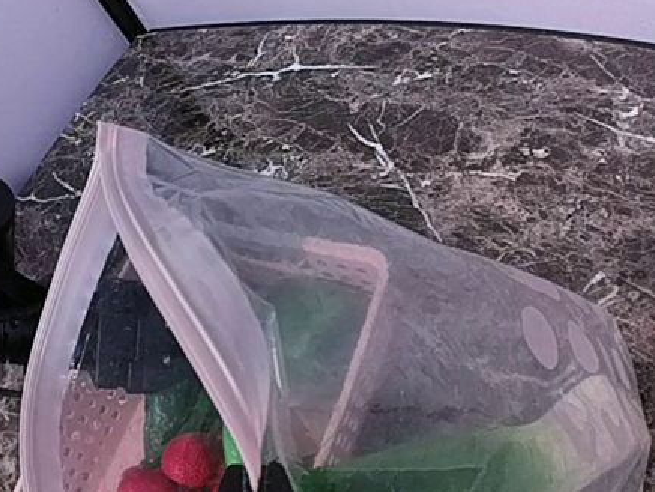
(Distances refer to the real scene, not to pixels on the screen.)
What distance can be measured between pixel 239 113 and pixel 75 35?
0.395m

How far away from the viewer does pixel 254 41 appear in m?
0.651

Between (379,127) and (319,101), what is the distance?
85 mm

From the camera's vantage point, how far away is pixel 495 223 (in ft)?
1.342

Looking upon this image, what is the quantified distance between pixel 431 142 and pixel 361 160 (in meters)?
0.070

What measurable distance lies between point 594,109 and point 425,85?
0.574ft

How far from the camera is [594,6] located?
1.539ft

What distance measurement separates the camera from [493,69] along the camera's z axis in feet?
1.624

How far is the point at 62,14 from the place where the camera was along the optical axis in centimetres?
69.3

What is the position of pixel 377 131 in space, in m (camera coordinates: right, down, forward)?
(0.051, -0.111, 0.497)

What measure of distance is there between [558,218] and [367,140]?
0.651 feet

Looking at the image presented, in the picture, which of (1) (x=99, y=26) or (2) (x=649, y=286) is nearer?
(2) (x=649, y=286)

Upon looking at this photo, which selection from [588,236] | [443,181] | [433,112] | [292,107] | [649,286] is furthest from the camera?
[292,107]

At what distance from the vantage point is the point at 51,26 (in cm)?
68.2

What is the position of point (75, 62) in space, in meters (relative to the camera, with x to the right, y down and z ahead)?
(-0.410, -0.304, 0.741)

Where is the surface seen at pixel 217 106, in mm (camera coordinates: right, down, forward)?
(-132, -169, 598)

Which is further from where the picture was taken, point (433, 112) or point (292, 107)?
point (292, 107)

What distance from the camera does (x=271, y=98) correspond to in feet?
1.878

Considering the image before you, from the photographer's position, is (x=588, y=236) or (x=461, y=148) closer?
(x=588, y=236)

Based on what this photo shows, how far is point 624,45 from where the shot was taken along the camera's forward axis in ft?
1.513

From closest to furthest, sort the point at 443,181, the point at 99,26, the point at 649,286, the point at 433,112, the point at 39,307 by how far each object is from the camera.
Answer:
the point at 39,307 → the point at 649,286 → the point at 443,181 → the point at 433,112 → the point at 99,26

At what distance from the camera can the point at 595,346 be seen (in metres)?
0.316

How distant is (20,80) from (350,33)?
50.1 cm
